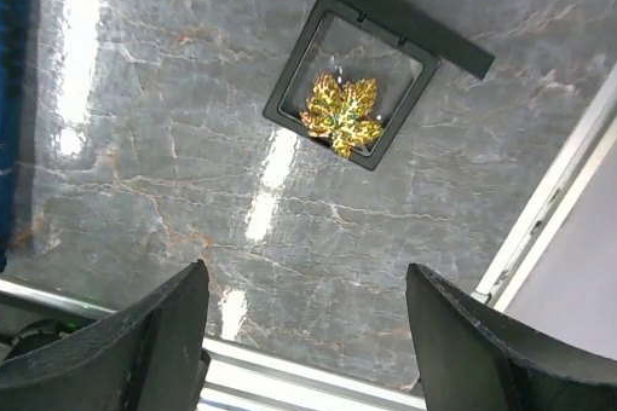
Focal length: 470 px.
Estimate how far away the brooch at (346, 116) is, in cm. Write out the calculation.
Actual size ~ 3.9 cm
Edge pixels: (301, 112), (375, 120)
Apparent size = sqrt((375 - 301)**2 + (120 - 112)**2) = 74 px
Depth = focal length * actual size / apparent size = 470 * 3.9 / 74 = 24.8 cm
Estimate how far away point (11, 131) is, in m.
0.26
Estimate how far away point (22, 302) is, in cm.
32.4
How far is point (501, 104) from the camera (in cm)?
25.5
